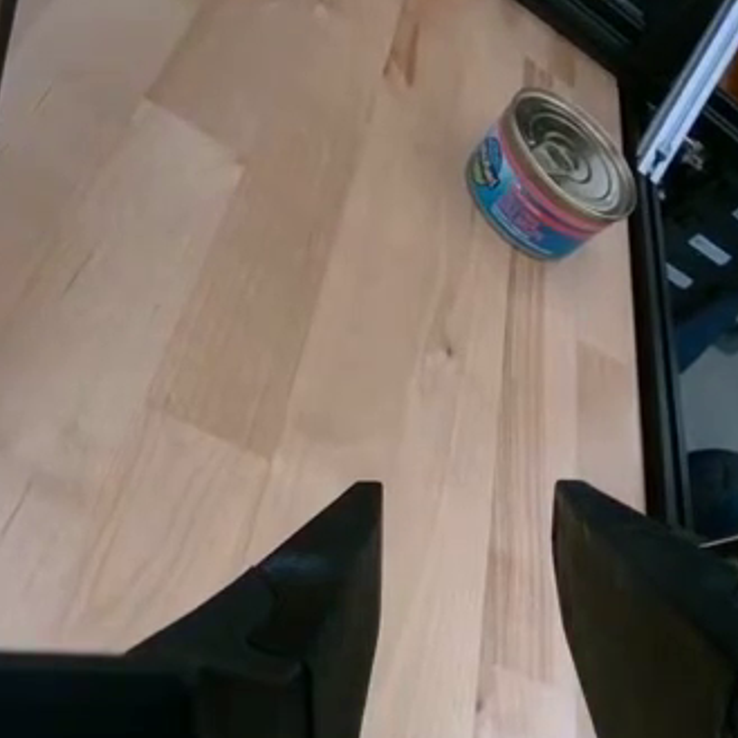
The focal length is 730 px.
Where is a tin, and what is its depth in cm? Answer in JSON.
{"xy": [548, 173], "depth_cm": 35.6}
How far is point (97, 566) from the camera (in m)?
0.203
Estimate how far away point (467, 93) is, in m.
0.429
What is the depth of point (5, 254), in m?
0.229
